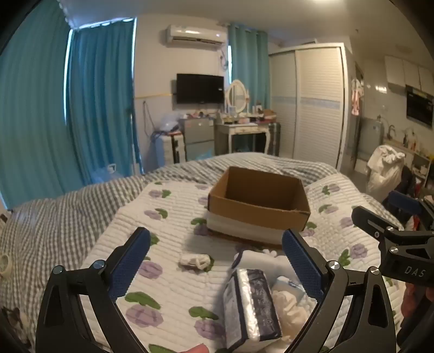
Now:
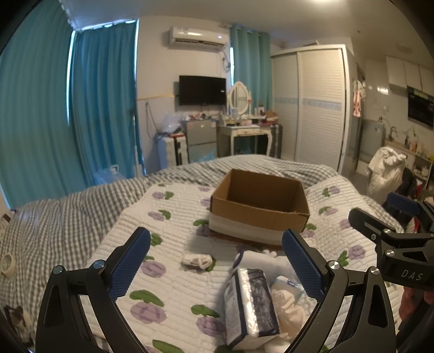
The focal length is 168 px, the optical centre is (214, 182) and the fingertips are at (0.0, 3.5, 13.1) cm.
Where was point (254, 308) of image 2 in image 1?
[255, 311]
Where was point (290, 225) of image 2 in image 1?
[290, 223]
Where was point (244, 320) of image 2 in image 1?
[244, 324]
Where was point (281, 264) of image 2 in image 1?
[282, 264]
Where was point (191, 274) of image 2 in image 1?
[189, 274]
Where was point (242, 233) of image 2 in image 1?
[241, 232]
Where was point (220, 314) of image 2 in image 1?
[219, 316]
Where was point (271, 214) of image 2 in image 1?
[271, 212]
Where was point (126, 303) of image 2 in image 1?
[122, 306]
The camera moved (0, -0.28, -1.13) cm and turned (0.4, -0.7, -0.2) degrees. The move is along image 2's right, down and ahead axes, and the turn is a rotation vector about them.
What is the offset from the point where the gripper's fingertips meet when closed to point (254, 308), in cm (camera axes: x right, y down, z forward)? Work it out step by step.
Same point in image 1: (255, 311)
Lens distortion: too large to triangulate
Depth by eye ≈ 16.2 cm
Right of the camera ≈ 4.9 cm
Down from the camera ≈ 15.7 cm
From the fingertips = (right, down, depth) - fingertips = (4.9, 15.7, 16.2) - (0.0, 3.5, 13.1) = (4.9, 12.2, 3.1) cm
Between the fingers? no
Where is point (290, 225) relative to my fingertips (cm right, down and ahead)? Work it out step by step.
Same point in image 1: (290, 223)
Lens distortion: too large to triangulate
Depth by eye ≈ 31.7 cm
Right of the camera ≈ 15.6 cm
Down from the camera ≈ 8.8 cm
From the fingertips = (right, down, depth) - fingertips = (15.6, 8.8, 31.7) - (0.0, 3.5, 13.1) = (15.6, 5.3, 18.6) cm
Between the fingers? no
